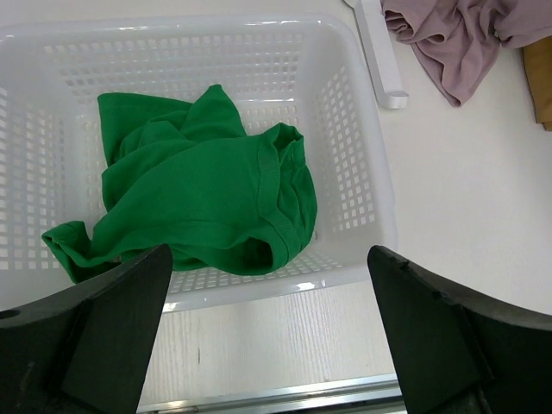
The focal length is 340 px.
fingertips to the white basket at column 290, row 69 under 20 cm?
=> no
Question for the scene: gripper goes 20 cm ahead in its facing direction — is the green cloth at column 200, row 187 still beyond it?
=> no
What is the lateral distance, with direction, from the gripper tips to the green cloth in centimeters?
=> Roughly 7.0 cm left.
